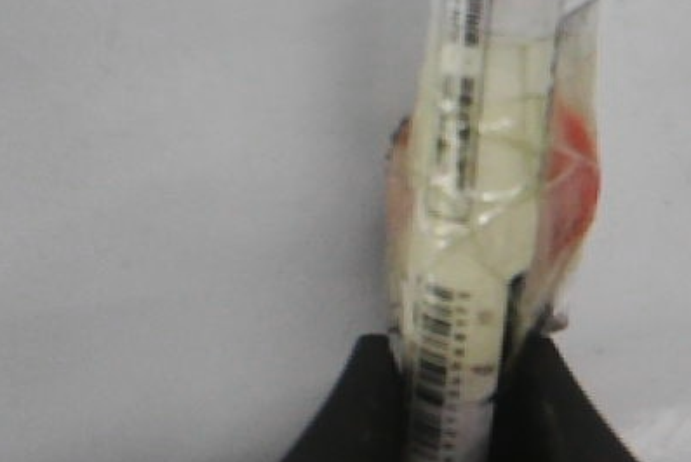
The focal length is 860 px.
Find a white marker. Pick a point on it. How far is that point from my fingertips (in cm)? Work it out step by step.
Where the fingertips would meet: at (454, 399), depth ≈ 11.6 cm
White marker: at (481, 112), depth ≈ 9.3 cm
Forward = object depth − fingertip depth = 9.3 − 11.6 = -2.3 cm
Right of the fingertips ≈ 0.3 cm
Down from the fingertips ≈ -3.8 cm
Straight-line distance = √(forward² + right² + down²) = √((-2.3)² + 0.3² + (-3.8)²) = 4.5 cm
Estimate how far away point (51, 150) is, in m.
0.136
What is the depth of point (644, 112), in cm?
14.6
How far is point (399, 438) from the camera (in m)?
0.097
